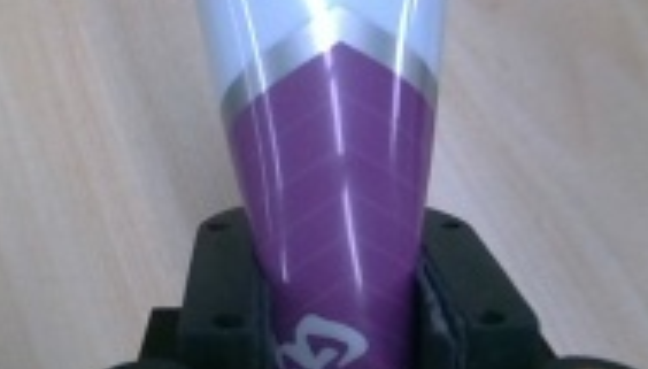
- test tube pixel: No test tube in this image
- can see the purple-and-white plastic toothpaste tube: 1
